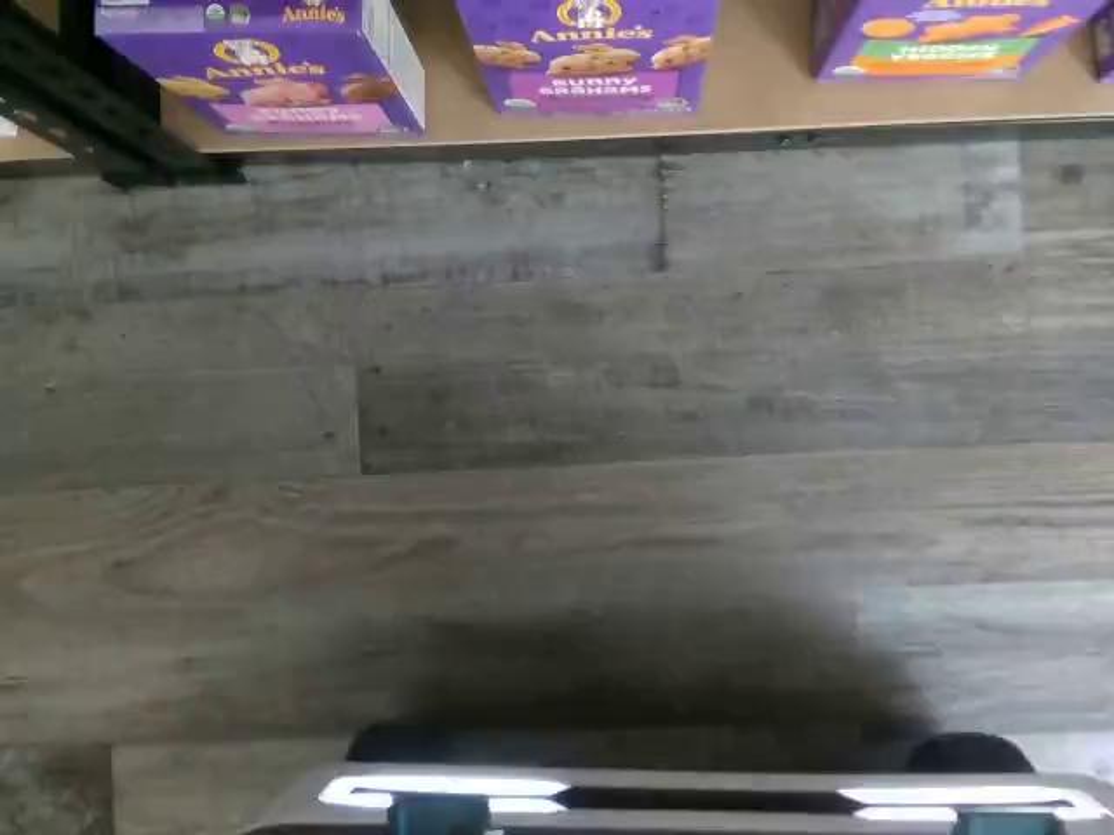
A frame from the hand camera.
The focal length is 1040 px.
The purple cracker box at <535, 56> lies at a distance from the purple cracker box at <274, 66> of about 6 inches.
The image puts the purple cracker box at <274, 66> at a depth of 23 inches.
